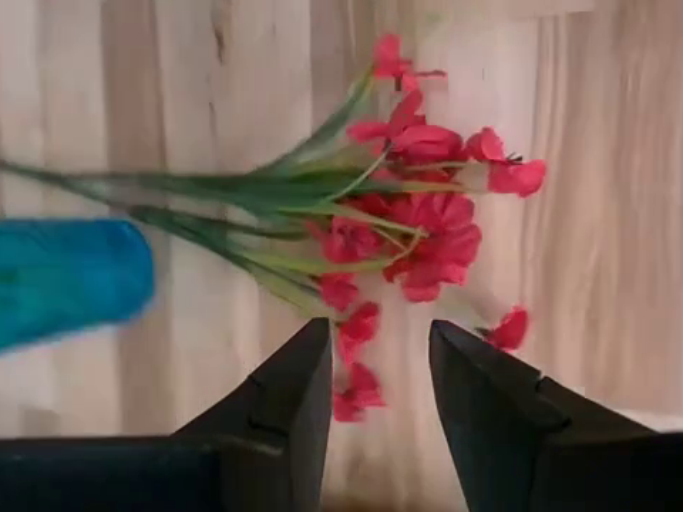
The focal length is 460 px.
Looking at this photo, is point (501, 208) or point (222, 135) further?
point (222, 135)

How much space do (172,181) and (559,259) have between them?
8.21 inches

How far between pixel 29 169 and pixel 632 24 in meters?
0.34

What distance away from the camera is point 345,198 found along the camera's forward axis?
0.685 feet

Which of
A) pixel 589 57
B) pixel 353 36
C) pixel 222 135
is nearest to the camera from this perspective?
pixel 589 57

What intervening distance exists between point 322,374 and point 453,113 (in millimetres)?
167

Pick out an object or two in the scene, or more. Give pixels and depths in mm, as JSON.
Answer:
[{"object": "red spray", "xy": [413, 229], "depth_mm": 194}]

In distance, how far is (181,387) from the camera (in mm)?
274

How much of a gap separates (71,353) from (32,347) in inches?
1.38

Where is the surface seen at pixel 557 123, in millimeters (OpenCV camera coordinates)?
(95, -58, 201)

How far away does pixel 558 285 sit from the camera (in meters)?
0.21

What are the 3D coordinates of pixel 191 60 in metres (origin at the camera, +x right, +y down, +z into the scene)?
(-0.084, -0.109, 0.257)

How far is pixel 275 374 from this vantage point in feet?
0.25

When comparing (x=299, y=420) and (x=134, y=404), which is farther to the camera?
(x=134, y=404)

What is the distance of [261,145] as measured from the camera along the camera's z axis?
0.812ft

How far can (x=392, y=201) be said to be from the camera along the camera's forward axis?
201mm

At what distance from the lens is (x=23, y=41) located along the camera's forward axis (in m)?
0.29

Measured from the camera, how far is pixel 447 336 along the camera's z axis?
0.307ft
